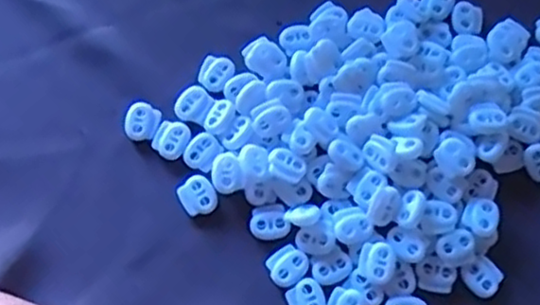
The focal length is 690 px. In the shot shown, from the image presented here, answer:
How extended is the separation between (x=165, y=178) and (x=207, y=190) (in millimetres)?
27

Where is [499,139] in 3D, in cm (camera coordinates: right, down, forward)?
(13.2, -0.7, 39.4)

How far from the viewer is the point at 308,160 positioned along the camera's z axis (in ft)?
1.281

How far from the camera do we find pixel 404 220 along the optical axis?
380 millimetres

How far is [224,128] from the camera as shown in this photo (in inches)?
15.65

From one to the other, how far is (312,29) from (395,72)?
0.056 meters

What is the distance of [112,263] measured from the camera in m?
0.379

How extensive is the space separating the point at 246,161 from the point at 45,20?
157 mm

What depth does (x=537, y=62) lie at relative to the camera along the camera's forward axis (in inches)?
16.12

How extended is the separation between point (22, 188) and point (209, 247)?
0.363 feet

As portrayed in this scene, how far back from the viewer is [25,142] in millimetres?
398

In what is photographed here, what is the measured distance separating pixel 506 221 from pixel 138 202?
0.208 meters

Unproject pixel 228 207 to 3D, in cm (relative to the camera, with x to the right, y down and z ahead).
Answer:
(-2.3, 3.1, 38.8)

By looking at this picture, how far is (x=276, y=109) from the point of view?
0.393 m

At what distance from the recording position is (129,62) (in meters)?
0.415

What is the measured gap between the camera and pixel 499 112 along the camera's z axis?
0.394 metres

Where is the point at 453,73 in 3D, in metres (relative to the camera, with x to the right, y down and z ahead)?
(0.108, -0.046, 0.402)

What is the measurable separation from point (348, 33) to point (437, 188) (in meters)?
0.106
